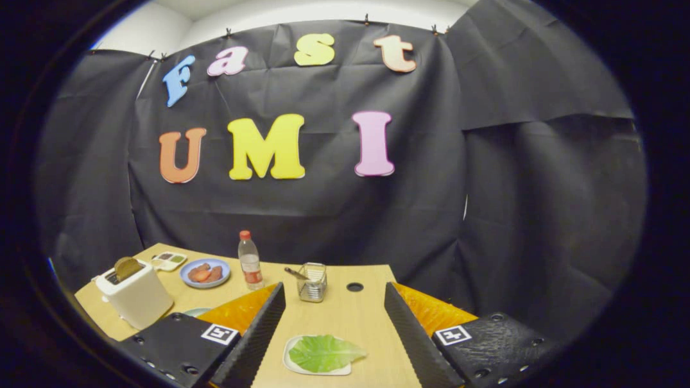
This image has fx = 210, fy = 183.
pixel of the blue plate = (205, 273)
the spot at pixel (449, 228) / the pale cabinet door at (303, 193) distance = Not in this picture
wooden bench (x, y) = (366, 317)
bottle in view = 1
